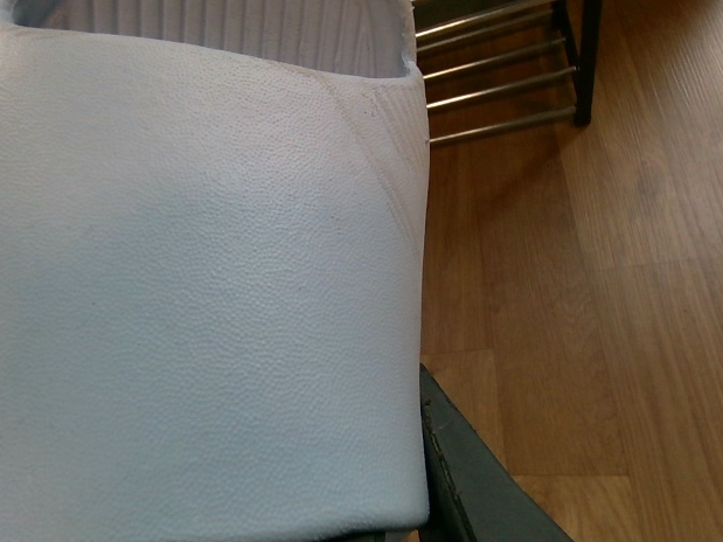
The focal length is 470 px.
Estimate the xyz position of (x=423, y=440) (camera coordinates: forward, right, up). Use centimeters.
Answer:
(7.1, 0.9, -2.6)

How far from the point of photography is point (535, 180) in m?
0.551

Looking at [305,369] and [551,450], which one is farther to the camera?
[551,450]

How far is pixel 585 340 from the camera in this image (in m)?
0.472

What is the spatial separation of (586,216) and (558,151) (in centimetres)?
9.1

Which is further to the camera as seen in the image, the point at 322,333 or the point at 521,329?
the point at 521,329

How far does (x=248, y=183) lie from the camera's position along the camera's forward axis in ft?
0.211

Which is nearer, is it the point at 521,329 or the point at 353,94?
the point at 353,94

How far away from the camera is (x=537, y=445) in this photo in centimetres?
45.3

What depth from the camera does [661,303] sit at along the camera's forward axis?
1.504ft

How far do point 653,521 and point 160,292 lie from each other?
48.4 centimetres

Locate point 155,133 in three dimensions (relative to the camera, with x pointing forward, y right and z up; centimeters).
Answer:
(6.4, -2.8, 1.9)

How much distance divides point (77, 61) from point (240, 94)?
0.076 ft

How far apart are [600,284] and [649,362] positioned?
0.089 meters

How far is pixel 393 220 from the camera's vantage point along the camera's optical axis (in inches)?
2.93

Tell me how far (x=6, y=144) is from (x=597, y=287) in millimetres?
516

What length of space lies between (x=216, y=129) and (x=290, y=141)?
0.034ft

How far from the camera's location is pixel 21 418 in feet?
0.193

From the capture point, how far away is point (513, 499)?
0.063 m

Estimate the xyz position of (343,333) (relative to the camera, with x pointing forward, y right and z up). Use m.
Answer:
(0.065, -0.002, -0.009)

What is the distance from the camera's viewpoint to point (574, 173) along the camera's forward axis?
53.4cm
